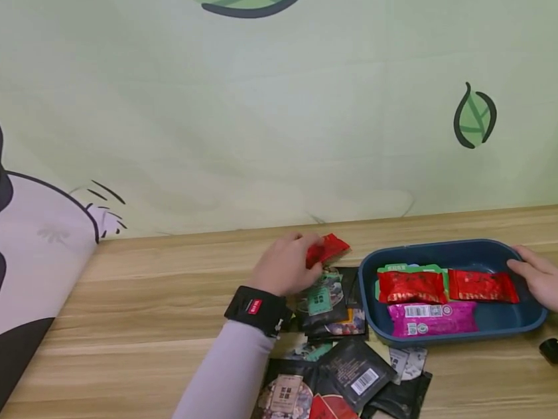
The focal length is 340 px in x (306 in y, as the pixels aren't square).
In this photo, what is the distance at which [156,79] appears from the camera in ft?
1.475

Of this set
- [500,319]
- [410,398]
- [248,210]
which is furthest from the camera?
[248,210]

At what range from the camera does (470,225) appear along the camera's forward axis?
59.8 cm

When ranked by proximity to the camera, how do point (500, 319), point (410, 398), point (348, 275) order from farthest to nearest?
1. point (348, 275)
2. point (500, 319)
3. point (410, 398)

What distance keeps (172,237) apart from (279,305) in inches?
13.69

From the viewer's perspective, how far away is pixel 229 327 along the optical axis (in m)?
0.454

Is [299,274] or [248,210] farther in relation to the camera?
[248,210]

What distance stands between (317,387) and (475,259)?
0.318 meters

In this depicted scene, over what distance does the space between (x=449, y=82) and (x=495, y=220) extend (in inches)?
13.03

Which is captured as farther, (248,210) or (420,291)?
(248,210)

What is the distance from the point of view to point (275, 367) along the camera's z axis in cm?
49.1

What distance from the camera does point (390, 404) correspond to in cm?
41.2

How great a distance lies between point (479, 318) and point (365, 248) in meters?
0.221

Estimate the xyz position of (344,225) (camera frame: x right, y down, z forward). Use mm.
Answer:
(130, 36, 669)

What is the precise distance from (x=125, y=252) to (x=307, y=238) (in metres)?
0.395

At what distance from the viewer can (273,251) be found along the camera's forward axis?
1.729 ft

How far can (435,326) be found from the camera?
1.420 ft

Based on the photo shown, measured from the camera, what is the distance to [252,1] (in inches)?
13.98

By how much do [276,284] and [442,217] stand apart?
37.0 centimetres

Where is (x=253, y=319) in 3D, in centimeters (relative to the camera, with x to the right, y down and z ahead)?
(-3.2, 15.8, 45.1)

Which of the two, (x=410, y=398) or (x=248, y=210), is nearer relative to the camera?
(x=410, y=398)

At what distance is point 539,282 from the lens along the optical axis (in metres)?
0.396

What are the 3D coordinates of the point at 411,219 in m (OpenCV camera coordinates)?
(0.260, 0.022, 0.647)
